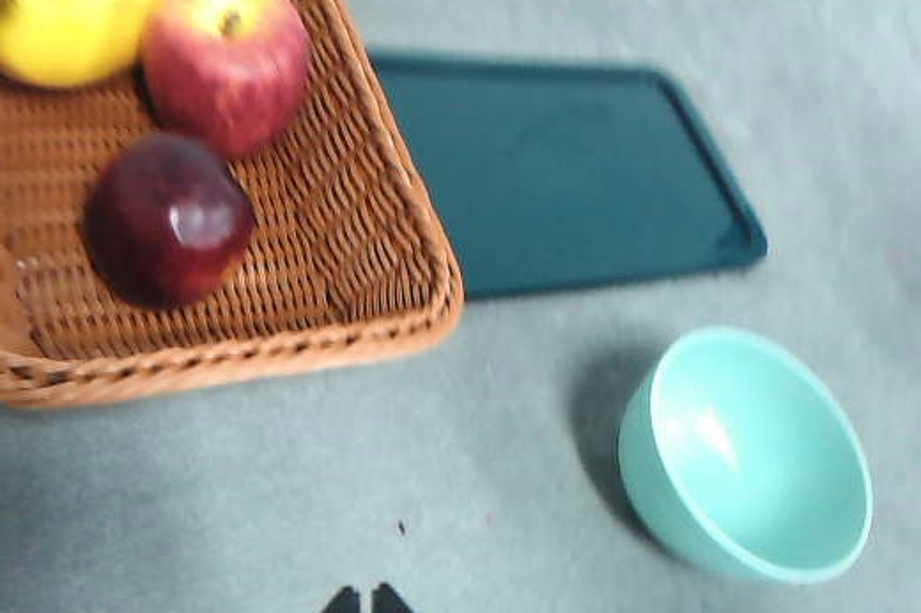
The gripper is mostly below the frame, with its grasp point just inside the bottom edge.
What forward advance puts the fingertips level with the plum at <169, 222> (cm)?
about 18.9cm
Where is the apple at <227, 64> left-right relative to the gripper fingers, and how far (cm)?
left 5.7cm
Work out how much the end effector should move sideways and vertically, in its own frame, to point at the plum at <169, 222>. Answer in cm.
left 7.2cm and up 3.5cm
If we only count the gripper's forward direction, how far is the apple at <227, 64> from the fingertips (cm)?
about 24.4cm
